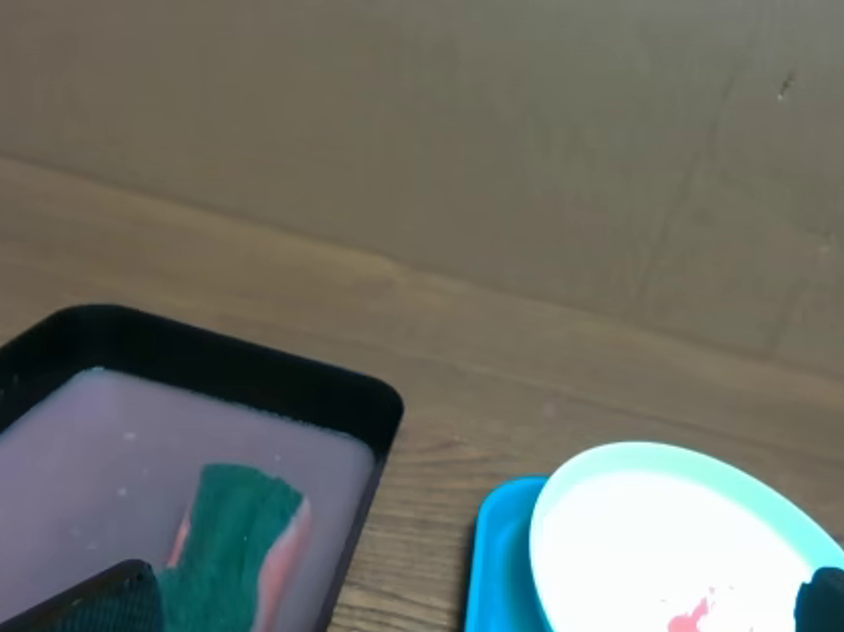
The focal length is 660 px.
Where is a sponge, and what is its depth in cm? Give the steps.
Pixel: (227, 556)
Opposite edges: (167, 566), (275, 606)
Size in the image = sqrt((275 - 167)**2 + (606 - 566)**2) = 115 px
Real size ~ 4.3 cm
Distance from the camera = focal length * real size / size in the image = 660 * 4.3 / 115 = 24.7 cm
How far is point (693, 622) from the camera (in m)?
0.310
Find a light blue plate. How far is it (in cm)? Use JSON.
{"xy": [681, 586], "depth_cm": 32.7}
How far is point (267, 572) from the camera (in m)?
0.254
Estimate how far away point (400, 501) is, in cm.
34.5
